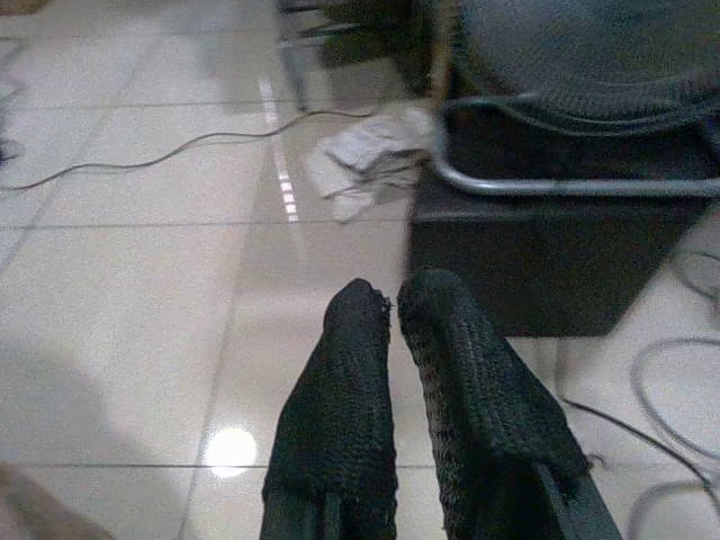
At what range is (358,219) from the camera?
1.114 meters

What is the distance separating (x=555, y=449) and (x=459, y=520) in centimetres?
1.7

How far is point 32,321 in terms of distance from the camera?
0.981 metres

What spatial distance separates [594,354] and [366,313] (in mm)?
905

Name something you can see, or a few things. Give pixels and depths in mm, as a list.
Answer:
- crumpled white cloth (367, 164): 1115 mm

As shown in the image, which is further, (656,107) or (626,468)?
(626,468)

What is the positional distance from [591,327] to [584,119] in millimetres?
410

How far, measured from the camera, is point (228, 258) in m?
1.058

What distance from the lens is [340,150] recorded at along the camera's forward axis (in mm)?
1185

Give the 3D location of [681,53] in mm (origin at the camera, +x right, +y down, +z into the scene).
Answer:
(358, -251, 529)

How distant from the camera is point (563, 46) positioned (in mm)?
538

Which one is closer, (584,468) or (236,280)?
(584,468)

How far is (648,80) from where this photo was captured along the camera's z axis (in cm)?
55.6

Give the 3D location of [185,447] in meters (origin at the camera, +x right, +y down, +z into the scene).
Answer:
(-0.312, 0.300, 0.802)

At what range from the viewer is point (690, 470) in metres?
0.740

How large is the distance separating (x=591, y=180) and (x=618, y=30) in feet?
0.646

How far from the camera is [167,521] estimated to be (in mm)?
733

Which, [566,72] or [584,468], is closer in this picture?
[584,468]
